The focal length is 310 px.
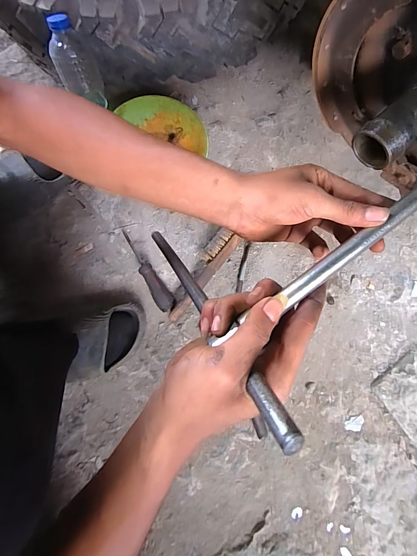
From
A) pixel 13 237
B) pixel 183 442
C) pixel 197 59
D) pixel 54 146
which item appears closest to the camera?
pixel 183 442

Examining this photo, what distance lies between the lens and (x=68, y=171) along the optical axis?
0.305 m

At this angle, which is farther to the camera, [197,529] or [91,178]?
[197,529]

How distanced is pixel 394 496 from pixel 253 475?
256 mm

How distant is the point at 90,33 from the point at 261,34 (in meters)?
0.311

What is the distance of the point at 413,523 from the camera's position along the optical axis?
24.48 inches

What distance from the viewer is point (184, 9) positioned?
0.439 meters

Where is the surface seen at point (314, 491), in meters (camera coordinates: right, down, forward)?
(0.192, 0.354, 0.626)

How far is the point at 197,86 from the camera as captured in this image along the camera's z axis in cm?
64.2

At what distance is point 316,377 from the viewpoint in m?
0.631

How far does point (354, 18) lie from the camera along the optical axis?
0.765ft

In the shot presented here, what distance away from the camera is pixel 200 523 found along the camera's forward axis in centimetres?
61.7

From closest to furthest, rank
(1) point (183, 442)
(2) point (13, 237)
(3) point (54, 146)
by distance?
(1) point (183, 442), (3) point (54, 146), (2) point (13, 237)

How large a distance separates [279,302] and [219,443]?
18.24 inches

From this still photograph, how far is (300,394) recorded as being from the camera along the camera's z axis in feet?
2.059

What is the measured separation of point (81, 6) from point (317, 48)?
1.326 feet

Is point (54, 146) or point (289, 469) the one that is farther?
point (289, 469)

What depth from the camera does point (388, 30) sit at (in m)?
0.236

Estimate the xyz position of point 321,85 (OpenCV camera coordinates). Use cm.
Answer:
(13.5, -23.3, 31.6)

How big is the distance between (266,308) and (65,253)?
0.502 m

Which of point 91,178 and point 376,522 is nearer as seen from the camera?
point 91,178

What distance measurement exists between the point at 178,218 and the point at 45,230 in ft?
0.822

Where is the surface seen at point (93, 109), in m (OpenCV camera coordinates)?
(-0.110, -0.166, 0.276)
